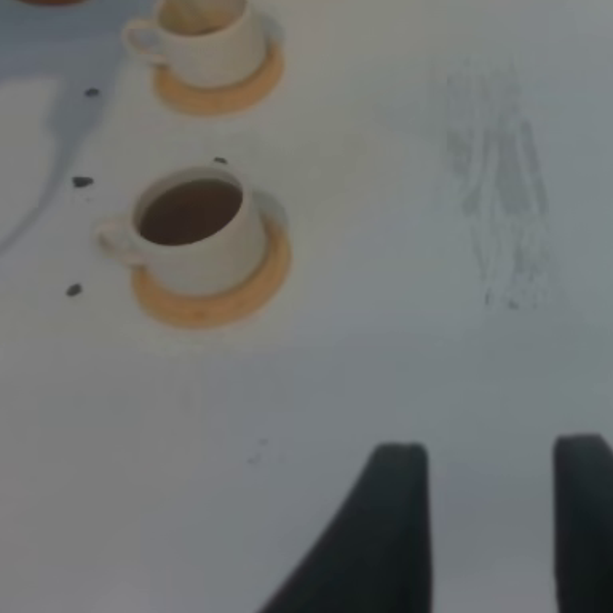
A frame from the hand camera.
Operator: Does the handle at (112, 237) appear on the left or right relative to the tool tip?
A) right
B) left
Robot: B
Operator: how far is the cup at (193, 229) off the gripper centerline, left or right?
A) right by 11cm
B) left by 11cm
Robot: B
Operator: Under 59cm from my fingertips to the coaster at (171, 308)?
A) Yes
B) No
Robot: A
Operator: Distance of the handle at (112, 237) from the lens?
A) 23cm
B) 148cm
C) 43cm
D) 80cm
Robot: C
